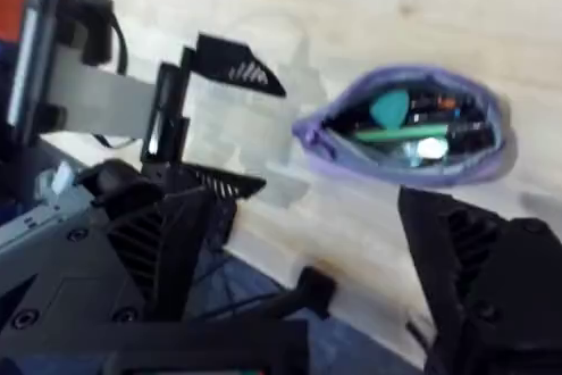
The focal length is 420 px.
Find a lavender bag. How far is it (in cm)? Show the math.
Position in the image: (330, 148)
Endpoints: (293, 126), (502, 126)
Size in pixels = 502 − 293 = 209 px
Physical size ≈ 19.7 cm
Depth = focal length × physical size ÷ size in pixels = 420 × 19.7 ÷ 209 = 39.6 cm
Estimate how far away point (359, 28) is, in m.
0.489
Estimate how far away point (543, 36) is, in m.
0.391
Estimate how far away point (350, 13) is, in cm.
49.6
